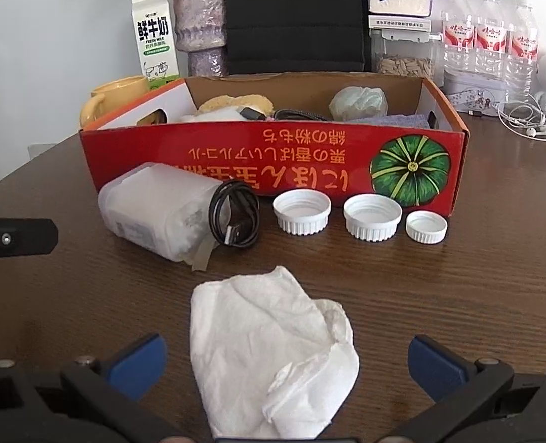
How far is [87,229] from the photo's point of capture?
0.295 m

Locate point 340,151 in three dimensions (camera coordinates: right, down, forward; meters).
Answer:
(0.047, -0.050, 0.259)

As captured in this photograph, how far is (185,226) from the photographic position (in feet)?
0.771

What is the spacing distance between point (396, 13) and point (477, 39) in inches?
6.62

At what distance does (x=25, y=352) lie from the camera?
0.181m

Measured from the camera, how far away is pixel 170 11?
643mm

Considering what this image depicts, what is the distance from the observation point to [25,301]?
22.1 centimetres

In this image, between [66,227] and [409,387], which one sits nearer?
[409,387]

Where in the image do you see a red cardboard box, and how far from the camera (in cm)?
[237,153], 28.0 cm

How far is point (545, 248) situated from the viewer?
0.226 m

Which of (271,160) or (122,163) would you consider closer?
(271,160)

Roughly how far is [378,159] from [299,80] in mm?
243

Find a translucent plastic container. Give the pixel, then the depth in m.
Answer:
(157, 211), 0.235 m

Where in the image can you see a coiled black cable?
(235,213)

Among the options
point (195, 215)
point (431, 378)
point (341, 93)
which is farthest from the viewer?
point (341, 93)

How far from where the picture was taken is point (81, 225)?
0.302 m

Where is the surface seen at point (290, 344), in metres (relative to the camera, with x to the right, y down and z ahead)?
(0.008, 0.056, 0.165)

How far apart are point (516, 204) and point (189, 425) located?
30.5cm

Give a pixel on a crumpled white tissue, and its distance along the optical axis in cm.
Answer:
(272, 354), 16.0 cm

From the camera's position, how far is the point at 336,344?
158mm

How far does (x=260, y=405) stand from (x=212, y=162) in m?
0.199
